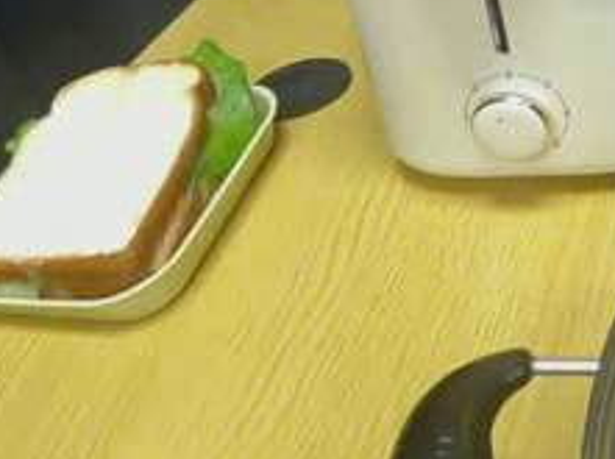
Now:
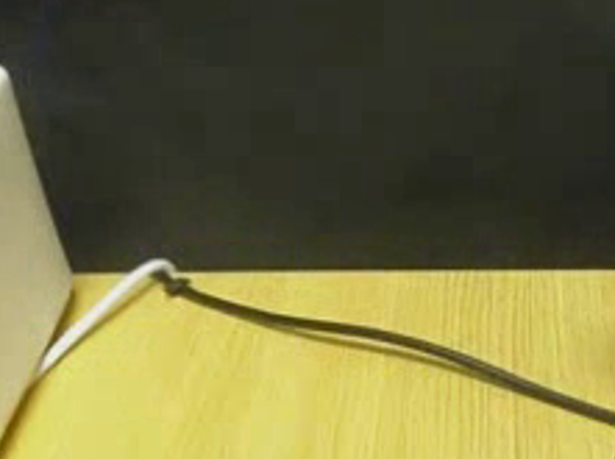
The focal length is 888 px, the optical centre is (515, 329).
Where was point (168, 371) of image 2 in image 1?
out of view
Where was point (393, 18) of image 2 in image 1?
out of view
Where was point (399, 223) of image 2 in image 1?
out of view
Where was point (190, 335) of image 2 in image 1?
out of view
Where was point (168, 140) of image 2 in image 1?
out of view
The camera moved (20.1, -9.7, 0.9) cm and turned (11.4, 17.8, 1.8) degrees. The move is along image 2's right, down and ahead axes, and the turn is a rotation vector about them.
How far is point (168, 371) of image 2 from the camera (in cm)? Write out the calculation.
Same point in image 1: out of view, so can't triangulate
Depth by eye ≈ 41.0 cm
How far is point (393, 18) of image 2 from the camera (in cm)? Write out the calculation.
Same point in image 1: out of view, so can't triangulate
Depth by eye ≈ 51.4 cm
